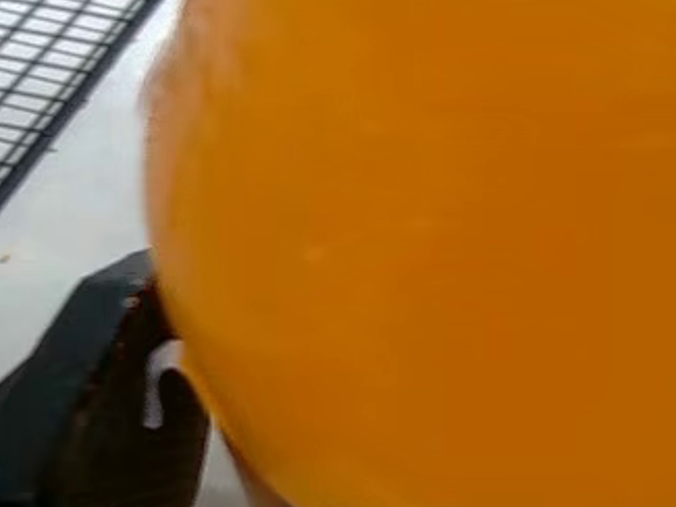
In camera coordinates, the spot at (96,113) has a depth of 21.5 cm.
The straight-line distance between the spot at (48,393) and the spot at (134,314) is 1.0 cm.
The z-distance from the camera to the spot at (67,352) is 7.0 cm.
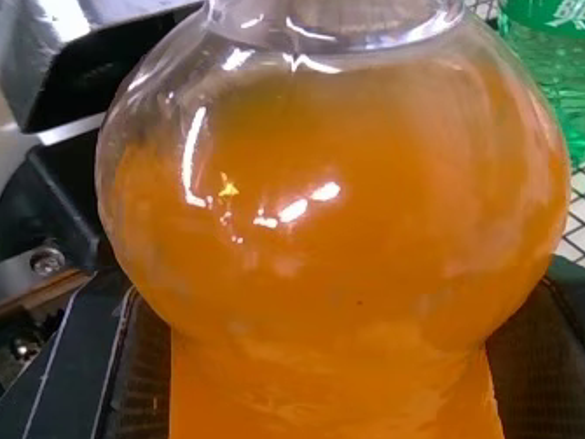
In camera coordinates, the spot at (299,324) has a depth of 6.8 cm.
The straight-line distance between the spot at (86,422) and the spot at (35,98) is 5.5 cm.
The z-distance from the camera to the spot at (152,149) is 7.2 cm.
